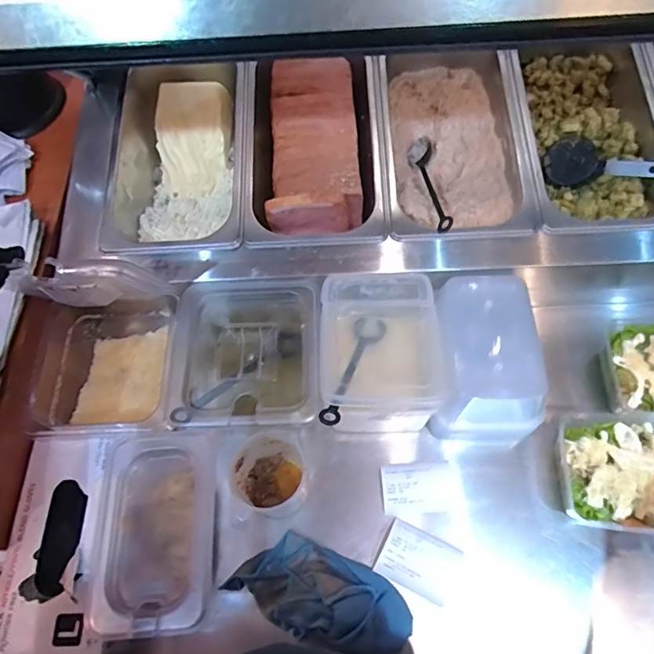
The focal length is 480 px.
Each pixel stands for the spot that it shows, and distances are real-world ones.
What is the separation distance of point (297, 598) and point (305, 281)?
1.091 ft

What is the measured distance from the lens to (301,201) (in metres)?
0.575

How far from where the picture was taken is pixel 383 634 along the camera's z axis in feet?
1.507

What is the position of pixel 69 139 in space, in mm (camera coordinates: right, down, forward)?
(-340, -247, 640)

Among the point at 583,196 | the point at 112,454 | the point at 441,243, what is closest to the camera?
the point at 112,454

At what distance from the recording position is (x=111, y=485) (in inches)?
18.68

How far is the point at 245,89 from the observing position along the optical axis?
0.629 metres

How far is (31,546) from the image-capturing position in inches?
18.28

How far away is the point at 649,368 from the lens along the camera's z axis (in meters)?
0.530

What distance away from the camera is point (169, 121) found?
675 millimetres

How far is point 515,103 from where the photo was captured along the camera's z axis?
609 mm

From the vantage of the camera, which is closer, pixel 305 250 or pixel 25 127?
pixel 305 250

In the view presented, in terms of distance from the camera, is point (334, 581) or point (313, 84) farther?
point (313, 84)

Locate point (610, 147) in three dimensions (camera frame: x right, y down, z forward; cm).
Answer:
(36.1, -22.8, 61.8)

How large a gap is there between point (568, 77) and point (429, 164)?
0.739ft

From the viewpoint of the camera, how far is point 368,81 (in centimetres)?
62.6

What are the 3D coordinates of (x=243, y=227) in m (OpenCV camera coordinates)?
(-0.097, -0.116, 0.566)

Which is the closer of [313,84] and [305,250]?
[305,250]

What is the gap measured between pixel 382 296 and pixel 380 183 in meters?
0.148

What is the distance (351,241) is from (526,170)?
0.738 ft

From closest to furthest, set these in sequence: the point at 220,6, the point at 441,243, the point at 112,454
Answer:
the point at 220,6 < the point at 112,454 < the point at 441,243

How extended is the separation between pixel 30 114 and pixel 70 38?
37.0cm

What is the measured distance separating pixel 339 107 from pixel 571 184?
0.306m
